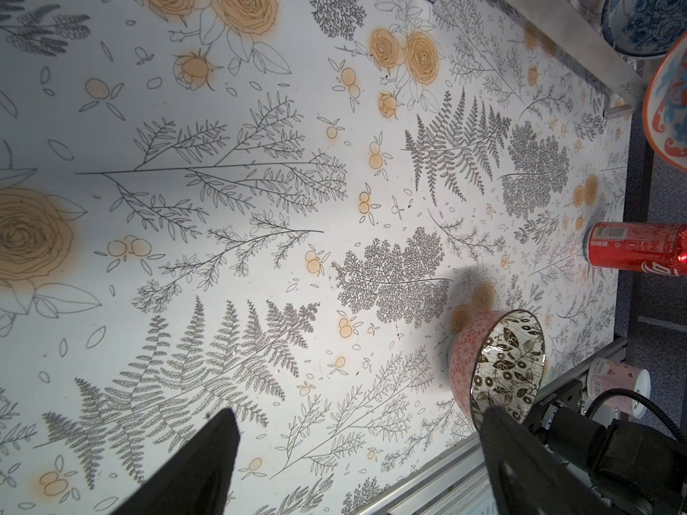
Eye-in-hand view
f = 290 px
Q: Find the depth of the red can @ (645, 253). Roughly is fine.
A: approx. 37 cm
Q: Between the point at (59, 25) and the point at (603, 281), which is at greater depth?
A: the point at (603, 281)
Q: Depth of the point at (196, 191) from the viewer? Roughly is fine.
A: approx. 18 cm
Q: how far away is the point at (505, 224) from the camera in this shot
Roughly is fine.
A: approx. 33 cm
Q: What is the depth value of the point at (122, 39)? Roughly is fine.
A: approx. 16 cm
